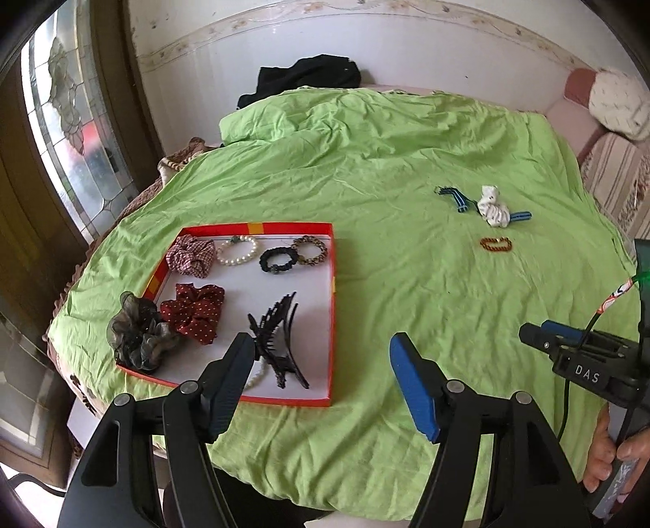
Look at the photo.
Input: What distance separates the spot at pixel column 346, row 110 from the camera? [mm]
Output: 556 mm.
Input: distance from camera to the spot at pixel column 222, row 278? [mm]
Output: 338 mm.
Input: I want to know how far the spot at pixel column 414, row 453 is from the spot at pixel column 346, row 110. [mm]
Output: 705 mm.
Input: In terms of distance to the camera, which is greater: the spot at pixel column 213, row 213 or the spot at pixel column 414, row 453?
Output: The spot at pixel column 213, row 213.
